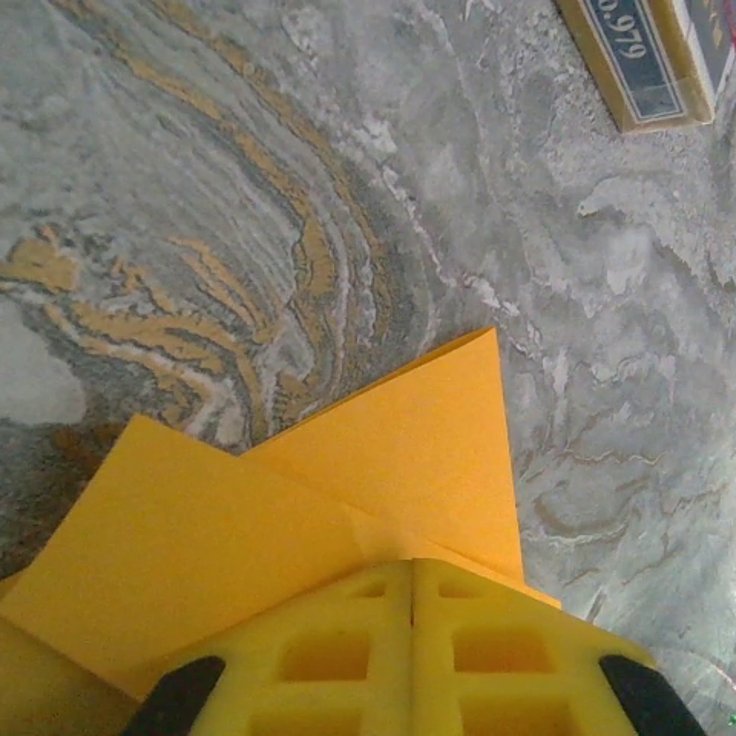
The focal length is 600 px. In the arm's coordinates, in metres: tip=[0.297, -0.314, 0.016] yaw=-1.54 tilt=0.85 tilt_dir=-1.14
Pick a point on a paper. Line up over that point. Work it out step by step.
Paper: pixel (362, 491)
Going straight down, the gripper lands at: (390, 586)
Gap right in the picture ≈ -0.008 m
Gap up in the picture ≈ 0.018 m
Picture right, in the arm's axes = (cos(yaw), sin(yaw)) = (cos(-1.54), sin(-1.54)) = (0.031, -1.000)
Picture up, in the arm's axes = (-sin(yaw), cos(yaw)) = (1.000, 0.031)
Move = gap right * picture right + gap up * picture up = -0.008 * (0.031, -1.000) + 0.018 * (1.000, 0.031) = (0.018, 0.009) m
Goal = tip + move = (0.297, -0.314) + (0.018, 0.009) = (0.315, -0.305) m
Length of the move = sqrt(0.018^2 + 0.009^2) = 0.02012 m
Lined up already (within 0.02 m)? 0.02012 >= 0.02, so no
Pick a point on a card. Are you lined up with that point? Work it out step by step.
Card: pixel (660, 52)
Going straight down, the gripper lands at: (390, 586)
Gap right in the picture ≈ 0.053 m
Gap up in the picture ≈ 0.088 m
Picture right, in the arm's axes = (cos(yaw), sin(yaw)) = (cos(-1.54), sin(-1.54)) = (0.031, -1.000)
Picture up, in the arm's axes = (-sin(yaw), cos(yaw)) = (1.000, 0.031)
Move = gap right * picture right + gap up * picture up = 0.053 * (0.031, -1.000) + 0.088 * (1.000, 0.031) = (0.090, -0.050) m
Goal = tip + move = (0.297, -0.314) + (0.090, -0.050) = (0.387, -0.364) m
Length of the move = sqrt(0.090^2 + (-0.050)^2) = 0.103 m
Lined up (within 0.02 m)? 0.103 >= 0.02, so no
